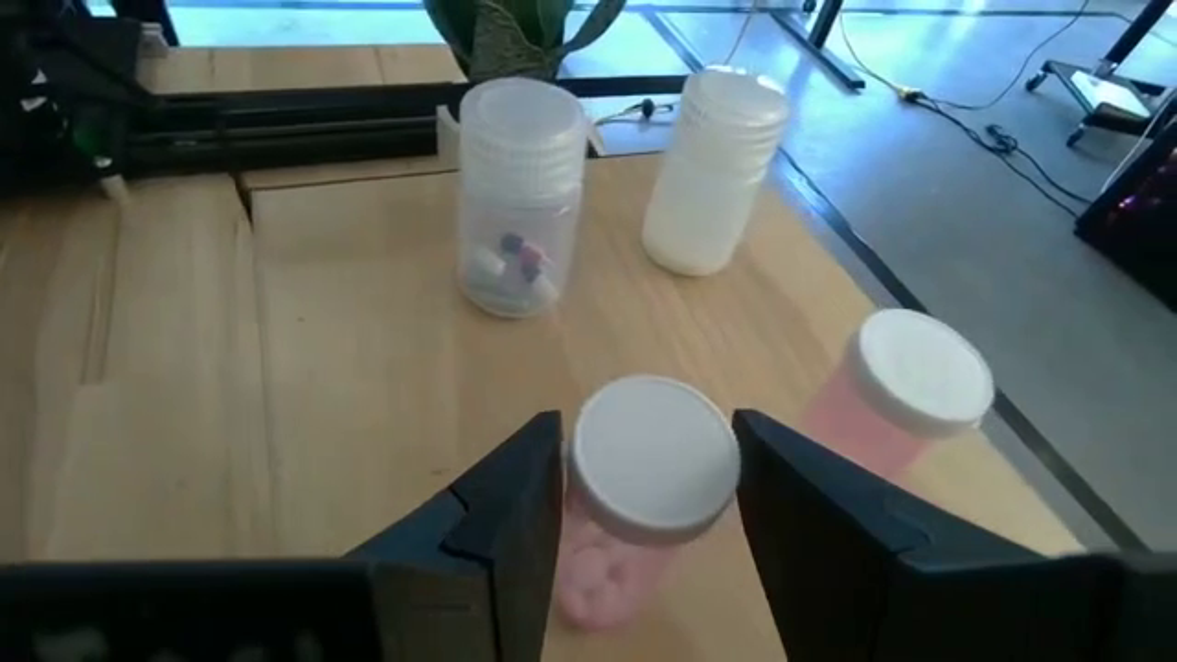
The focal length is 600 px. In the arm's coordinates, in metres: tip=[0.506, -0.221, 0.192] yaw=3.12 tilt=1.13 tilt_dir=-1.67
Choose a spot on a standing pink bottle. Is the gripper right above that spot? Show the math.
Standing pink bottle: at (626, 552)
Going straight down, the gripper lands at: (657, 434)
Error right in the image ≈ -0.007 m
Error up in the image ≈ -0.023 m
Image right, in the arm's axes = (cos(yaw), sin(yaw)) = (cos(3.12), sin(3.12)) = (-1.000, 0.022)
Image up, in the arm's axes = (-sin(yaw), cos(yaw)) = (-0.022, -1.000)
Move = error right × image right + error up × image up = -0.007 × (-1.000, 0.022) + (-0.023) × (-0.022, -1.000) = (0.008, 0.023) m
New position = tip + move = (0.506, -0.221) + (0.008, 0.023) = (0.514, -0.198) m
Length of the move = √(0.008² + 0.023²) = 0.024 m
Lined up (within 0.02 m)? 0.024 ≥ 0.02, so no
